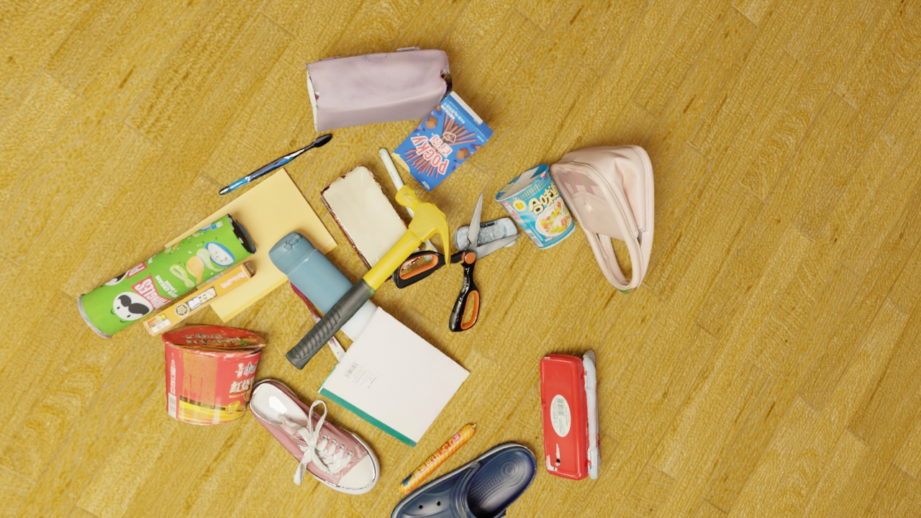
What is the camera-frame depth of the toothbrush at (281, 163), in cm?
99.8
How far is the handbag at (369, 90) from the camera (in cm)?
96.0
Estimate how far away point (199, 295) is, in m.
0.926
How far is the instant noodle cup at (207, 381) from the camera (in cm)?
93.1
